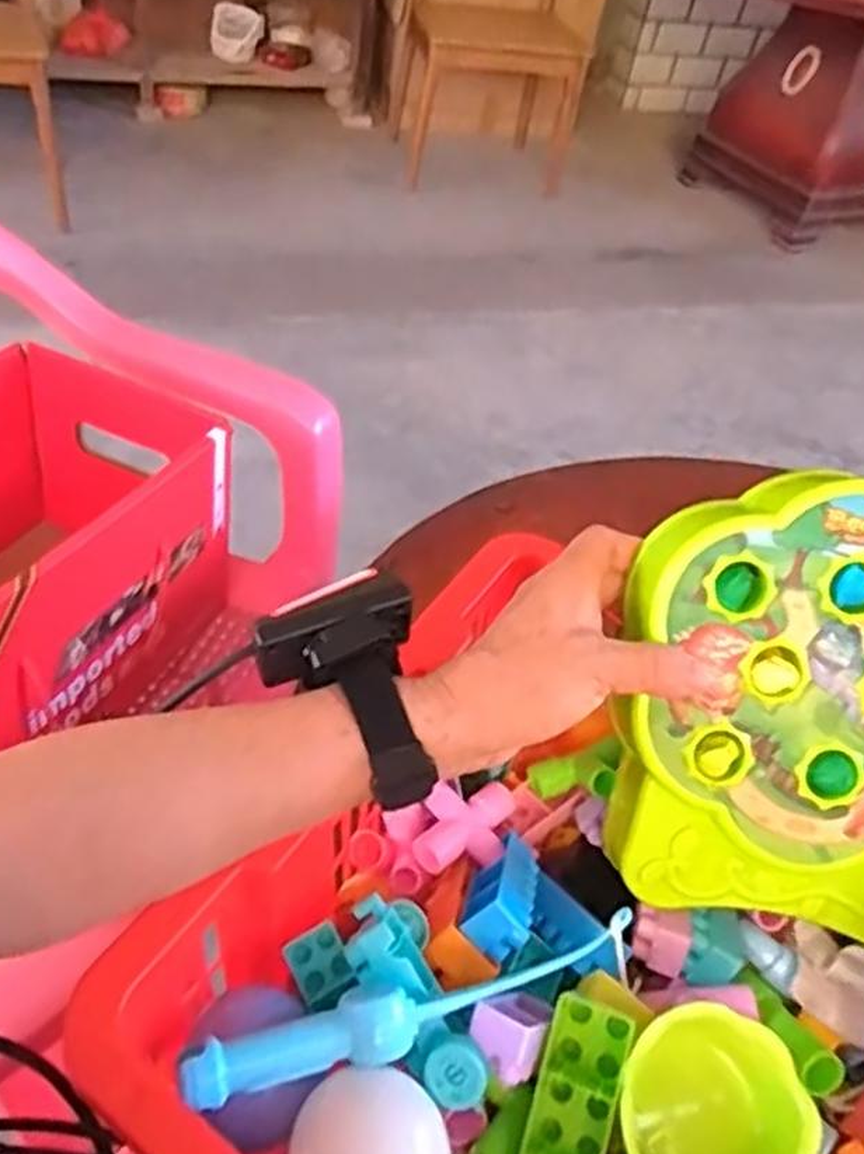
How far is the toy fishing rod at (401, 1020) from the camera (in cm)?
35.8
